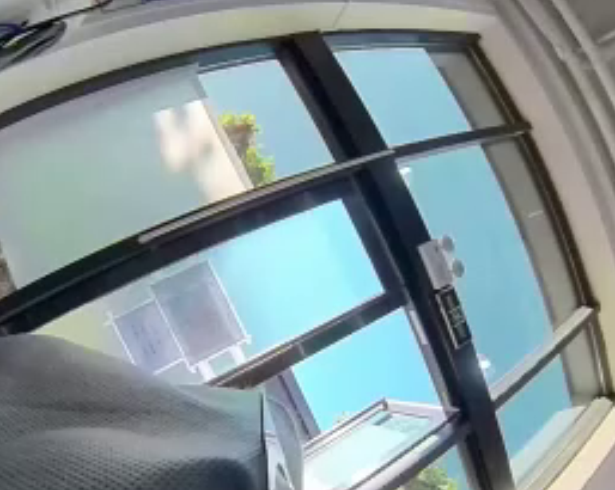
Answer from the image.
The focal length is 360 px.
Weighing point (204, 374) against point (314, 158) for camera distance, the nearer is point (204, 374).
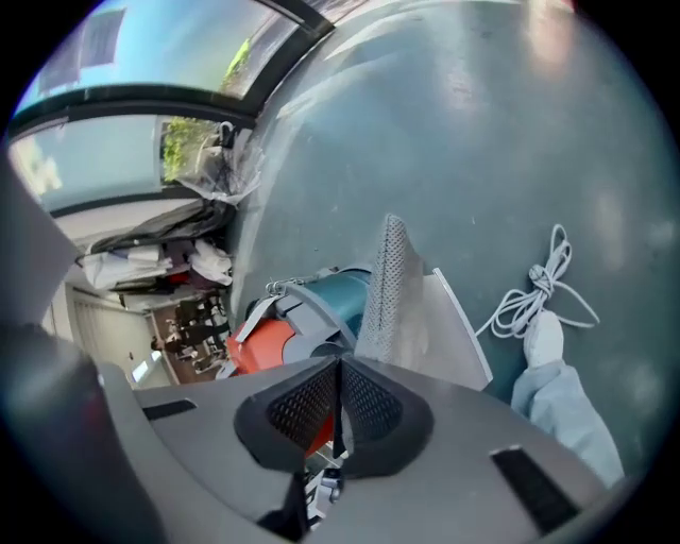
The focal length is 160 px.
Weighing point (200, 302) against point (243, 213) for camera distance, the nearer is point (243, 213).
